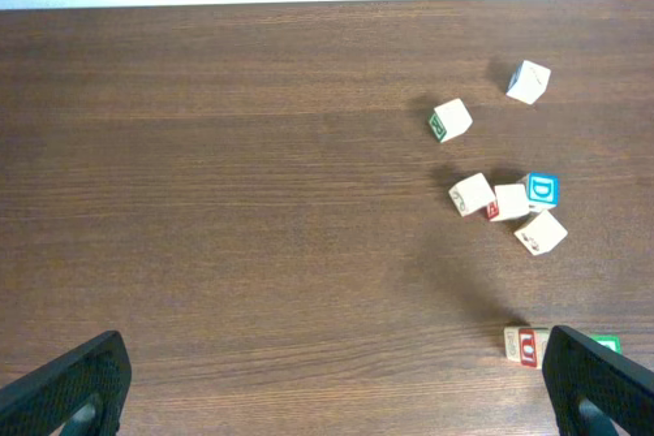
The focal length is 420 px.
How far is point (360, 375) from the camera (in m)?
0.395
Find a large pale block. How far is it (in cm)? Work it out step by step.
Position in the image: (473, 195)
Edge pixels: (454, 204), (487, 185)
Span in pixels = √((487 - 454)² + (204 - 185)²) = 38 px
True span ≈ 3.7 cm
Depth = focal length · true span / span in pixels = 420 · 3.7 / 38 = 40.9 cm
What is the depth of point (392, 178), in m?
0.449
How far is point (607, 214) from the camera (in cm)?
45.0
